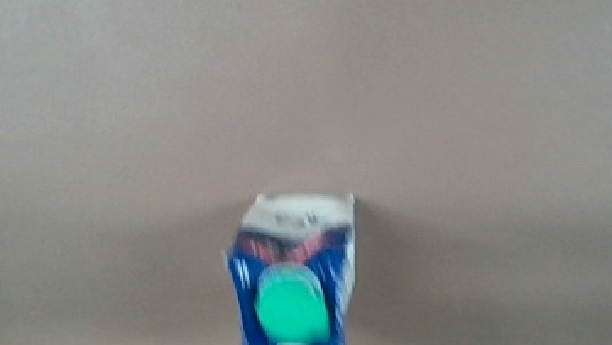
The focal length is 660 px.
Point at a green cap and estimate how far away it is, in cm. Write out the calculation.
Position in the image: (293, 315)
Opposite edges: (292, 264), (292, 342)
Apparent span = 342 − 264 = 78 px
Real span ≈ 3.7 cm
Distance from the camera = focal length × real span ÷ apparent span = 660 × 3.7 ÷ 78 = 31.3 cm
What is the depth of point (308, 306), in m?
0.304
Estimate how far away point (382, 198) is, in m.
0.491
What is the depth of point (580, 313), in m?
0.492
